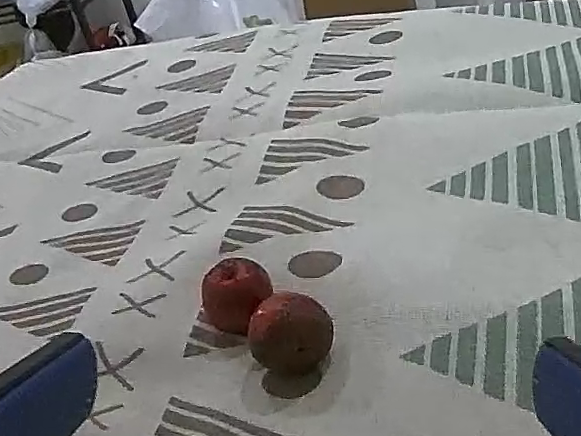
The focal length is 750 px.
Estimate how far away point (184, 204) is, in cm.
32.0
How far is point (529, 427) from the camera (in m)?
0.186
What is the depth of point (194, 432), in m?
0.214
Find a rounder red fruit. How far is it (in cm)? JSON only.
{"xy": [232, 290], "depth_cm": 23.9}
